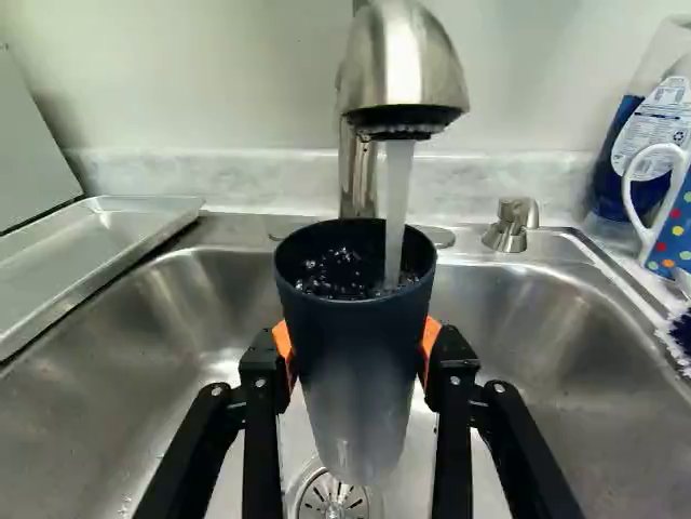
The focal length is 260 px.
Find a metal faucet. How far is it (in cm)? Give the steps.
Location: (519, 213)
Endpoints: (501, 251), (526, 197)
Span in pixels = √((526 − 501)² + (251 − 197)²) = 60 px
Real span ≈ 7.1 cm
Depth = focal length × real span / span in pixels = 260 × 7.1 / 60 = 30.8 cm
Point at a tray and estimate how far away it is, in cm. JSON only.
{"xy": [56, 260], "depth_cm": 33.3}
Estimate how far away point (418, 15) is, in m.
0.09
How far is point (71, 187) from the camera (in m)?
0.41
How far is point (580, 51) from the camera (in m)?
0.30
